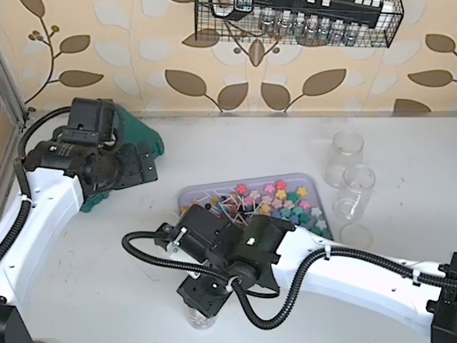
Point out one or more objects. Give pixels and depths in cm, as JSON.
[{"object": "clear jar of star candies", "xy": [347, 145], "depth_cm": 102.2}, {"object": "black socket set holder", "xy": [313, 7], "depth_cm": 84.1}]
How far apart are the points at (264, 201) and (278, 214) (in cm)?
4.3
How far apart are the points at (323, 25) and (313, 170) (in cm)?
34.7
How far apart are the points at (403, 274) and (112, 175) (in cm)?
42.1
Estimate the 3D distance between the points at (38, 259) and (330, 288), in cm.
31.4
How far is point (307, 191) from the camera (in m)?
1.076
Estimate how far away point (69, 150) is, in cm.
60.2
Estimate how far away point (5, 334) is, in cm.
42.4
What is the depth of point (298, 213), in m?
1.033
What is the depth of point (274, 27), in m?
0.919
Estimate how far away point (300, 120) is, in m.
1.207
